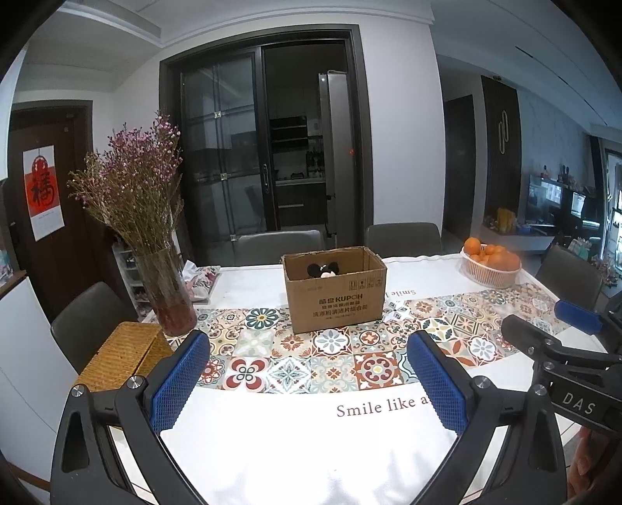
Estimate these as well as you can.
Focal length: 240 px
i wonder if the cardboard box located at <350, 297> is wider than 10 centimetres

yes

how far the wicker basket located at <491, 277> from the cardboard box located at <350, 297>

53.9 centimetres

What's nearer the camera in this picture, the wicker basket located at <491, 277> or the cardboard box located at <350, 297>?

the cardboard box

